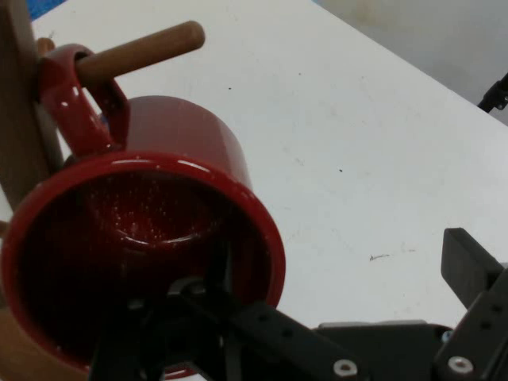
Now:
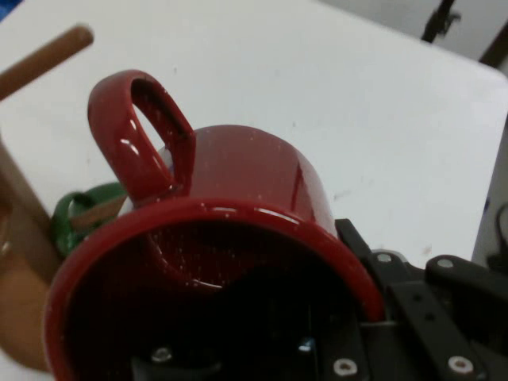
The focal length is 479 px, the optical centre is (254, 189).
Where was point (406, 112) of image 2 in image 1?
[461, 184]
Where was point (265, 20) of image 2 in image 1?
[331, 59]
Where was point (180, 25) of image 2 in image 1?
[244, 46]
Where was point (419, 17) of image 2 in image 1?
[475, 87]
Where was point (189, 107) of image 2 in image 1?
[237, 130]
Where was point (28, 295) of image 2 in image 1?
hidden
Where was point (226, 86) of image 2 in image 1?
[279, 117]
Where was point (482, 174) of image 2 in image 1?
out of view
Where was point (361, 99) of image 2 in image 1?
[416, 160]
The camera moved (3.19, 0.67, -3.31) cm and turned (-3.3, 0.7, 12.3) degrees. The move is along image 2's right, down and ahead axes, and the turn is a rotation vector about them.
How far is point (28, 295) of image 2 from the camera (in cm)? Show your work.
In image 1: hidden, so can't triangulate
Depth by eye ≈ 39.8 cm
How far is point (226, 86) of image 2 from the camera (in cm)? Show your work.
In image 1: (279, 117)
Lens distortion: small
With the camera's turn undone = (279, 117) rotated by (3.3, -0.7, -12.3) degrees = (254, 86)
Shift in x = 254 − 226 = 28 px
Pixels from centre = 254 − 254 = 0 px
Depth = (focal length × move right − pixels from centre × move ahead) / shift = (479 × 3.19 − 0 × (-3.31)) / 28 = (1528.01 − 0) / 28 = 1528.01 / 28 = 54.6 cm
